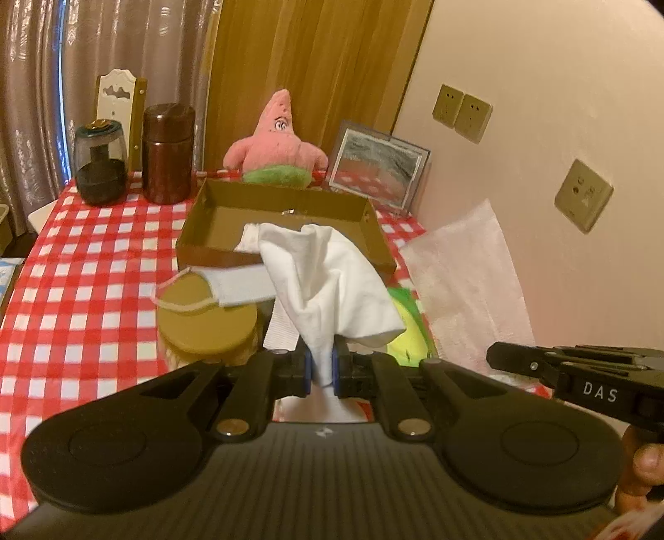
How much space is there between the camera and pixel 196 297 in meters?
0.27

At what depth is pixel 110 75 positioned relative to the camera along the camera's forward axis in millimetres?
844

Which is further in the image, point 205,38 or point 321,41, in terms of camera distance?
point 205,38

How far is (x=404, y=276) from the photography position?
0.57 meters

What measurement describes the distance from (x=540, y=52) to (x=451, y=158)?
325 mm

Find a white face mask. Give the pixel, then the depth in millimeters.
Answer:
[236, 284], 286 millimeters

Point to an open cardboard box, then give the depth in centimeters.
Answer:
[216,233], 54.2 centimeters

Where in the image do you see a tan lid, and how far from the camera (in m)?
[202,320], 0.249 m

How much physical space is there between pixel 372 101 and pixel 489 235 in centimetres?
66.9

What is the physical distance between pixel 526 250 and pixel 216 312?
50.6 centimetres

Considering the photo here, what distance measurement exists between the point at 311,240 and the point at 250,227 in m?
0.40

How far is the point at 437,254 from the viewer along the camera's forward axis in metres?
0.23

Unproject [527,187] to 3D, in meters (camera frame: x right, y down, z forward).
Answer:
(0.363, -0.134, 0.453)

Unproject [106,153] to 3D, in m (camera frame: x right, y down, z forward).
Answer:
(-0.438, -0.220, 0.480)

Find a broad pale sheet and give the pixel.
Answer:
[465,274]

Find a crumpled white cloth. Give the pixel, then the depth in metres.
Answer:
(333, 285), 0.145 metres

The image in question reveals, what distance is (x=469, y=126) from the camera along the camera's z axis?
1.828 feet

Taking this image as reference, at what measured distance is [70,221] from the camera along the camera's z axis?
46.4cm

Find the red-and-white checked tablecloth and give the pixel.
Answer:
(84, 291)

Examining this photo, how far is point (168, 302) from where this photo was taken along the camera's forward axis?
25.2cm

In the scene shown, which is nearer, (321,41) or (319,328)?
(319,328)

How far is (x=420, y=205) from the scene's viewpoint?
2.433ft

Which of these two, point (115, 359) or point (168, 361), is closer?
point (168, 361)
